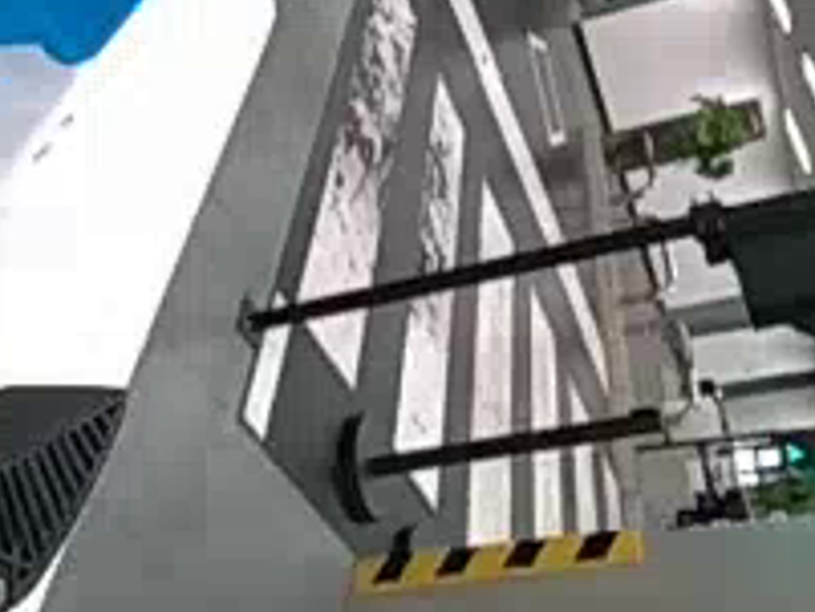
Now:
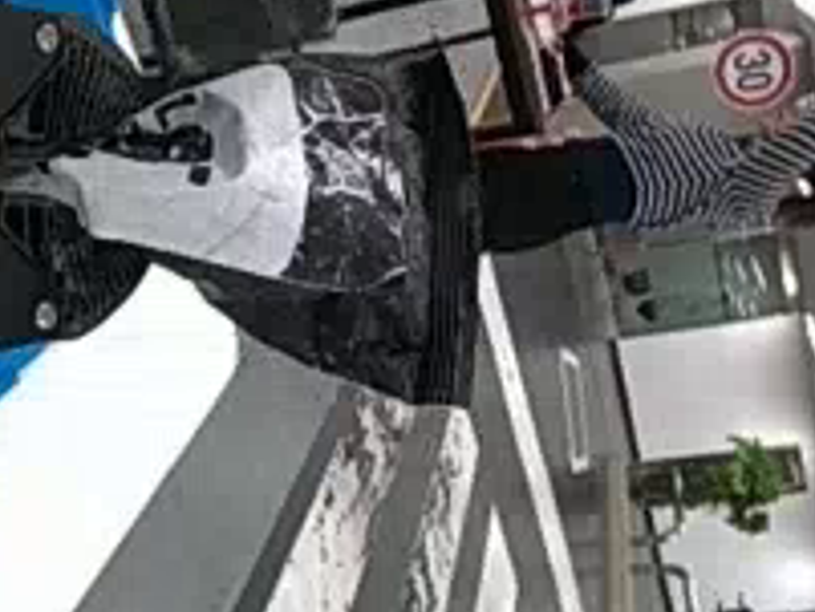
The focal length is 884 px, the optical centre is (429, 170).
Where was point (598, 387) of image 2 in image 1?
[566, 68]
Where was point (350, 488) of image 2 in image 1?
[356, 169]
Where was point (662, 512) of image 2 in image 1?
[636, 174]
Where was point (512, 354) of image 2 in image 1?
[485, 42]
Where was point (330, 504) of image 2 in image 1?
[341, 185]
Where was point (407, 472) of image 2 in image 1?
[404, 153]
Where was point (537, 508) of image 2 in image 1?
[522, 178]
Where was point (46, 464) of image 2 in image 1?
[164, 75]
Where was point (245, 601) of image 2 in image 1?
[285, 269]
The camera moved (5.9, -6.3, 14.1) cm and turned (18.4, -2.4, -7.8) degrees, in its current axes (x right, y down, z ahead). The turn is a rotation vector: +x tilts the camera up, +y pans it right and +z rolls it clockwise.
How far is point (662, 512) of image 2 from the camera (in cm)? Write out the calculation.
Same point in image 1: (636, 174)
Lens distortion: small
With the camera's turn undone = (636, 174) rotated by (-18.4, 2.4, 7.8) degrees = (667, 503)
Disparity in y = 503 - 512 = -9 px, too small to triangulate
Estimated depth ≈ 705.0 cm
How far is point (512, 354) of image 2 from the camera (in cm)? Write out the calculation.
Same point in image 1: (485, 42)
Lens distortion: small
With the camera's turn undone = (485, 42) rotated by (-18.4, 2.4, 7.8) degrees = (520, 339)
Disparity in y = 339 - 354 = -15 px
Pixels from centre = 339 - 170 = 169 px
Depth = (focal length × move down - pixels from centre × move ahead) / disparity = (884 × (-6.3) - 169 × 14.1) / (-15) = (-5569.2 - 2382.9) / (-15) = -7952.1 / (-15) = 530.1 cm
